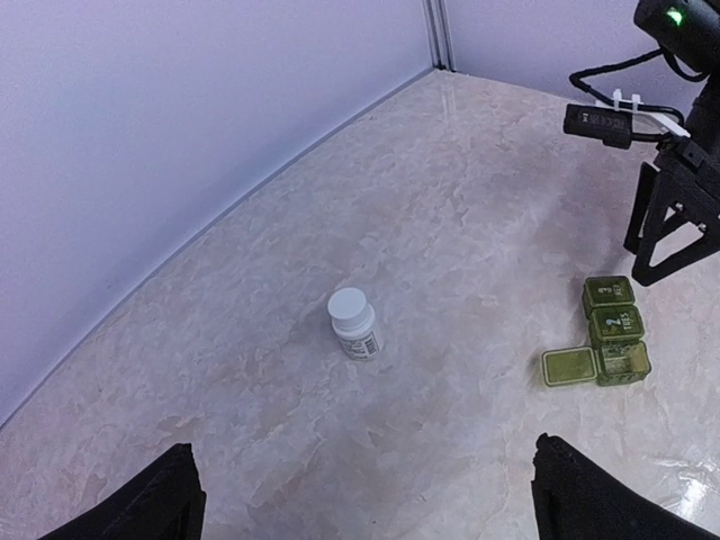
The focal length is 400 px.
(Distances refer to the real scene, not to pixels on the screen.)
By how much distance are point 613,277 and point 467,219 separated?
159mm

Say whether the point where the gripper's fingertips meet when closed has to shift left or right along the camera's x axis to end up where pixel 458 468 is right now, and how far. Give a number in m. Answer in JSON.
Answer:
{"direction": "right", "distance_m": 0.065}

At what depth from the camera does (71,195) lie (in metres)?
0.371

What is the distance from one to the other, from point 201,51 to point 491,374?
1.546 ft

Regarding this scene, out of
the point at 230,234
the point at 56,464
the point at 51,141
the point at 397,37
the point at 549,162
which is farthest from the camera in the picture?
the point at 397,37

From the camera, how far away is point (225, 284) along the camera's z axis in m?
0.415

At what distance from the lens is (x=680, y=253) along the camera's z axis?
0.677 feet

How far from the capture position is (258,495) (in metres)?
0.259

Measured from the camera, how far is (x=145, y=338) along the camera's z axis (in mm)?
392

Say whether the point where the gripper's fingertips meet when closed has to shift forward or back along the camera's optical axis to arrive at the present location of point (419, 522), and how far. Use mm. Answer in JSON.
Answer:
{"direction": "forward", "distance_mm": 131}

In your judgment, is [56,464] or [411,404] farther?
[56,464]

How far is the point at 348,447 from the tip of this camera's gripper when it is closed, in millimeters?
195

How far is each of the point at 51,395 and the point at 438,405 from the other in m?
0.451

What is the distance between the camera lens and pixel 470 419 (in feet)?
0.866

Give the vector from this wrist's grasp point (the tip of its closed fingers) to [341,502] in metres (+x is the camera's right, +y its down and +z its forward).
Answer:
(-0.015, 0.111, 0.151)

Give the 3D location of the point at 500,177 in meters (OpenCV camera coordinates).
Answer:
(0.157, -0.106, 0.424)

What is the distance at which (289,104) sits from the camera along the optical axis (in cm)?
53.7

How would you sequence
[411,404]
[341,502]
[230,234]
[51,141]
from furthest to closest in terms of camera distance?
[230,234] > [51,141] > [411,404] > [341,502]

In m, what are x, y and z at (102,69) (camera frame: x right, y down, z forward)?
(-0.286, -0.223, 0.335)

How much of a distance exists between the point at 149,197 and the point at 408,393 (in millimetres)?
390

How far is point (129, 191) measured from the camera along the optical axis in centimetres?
42.6

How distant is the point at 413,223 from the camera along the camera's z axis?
408 millimetres

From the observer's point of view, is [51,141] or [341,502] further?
[51,141]

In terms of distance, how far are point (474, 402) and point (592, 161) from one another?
327mm

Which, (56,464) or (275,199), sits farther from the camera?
(275,199)

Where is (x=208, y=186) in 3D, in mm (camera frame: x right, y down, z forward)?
(-207, -115, 505)
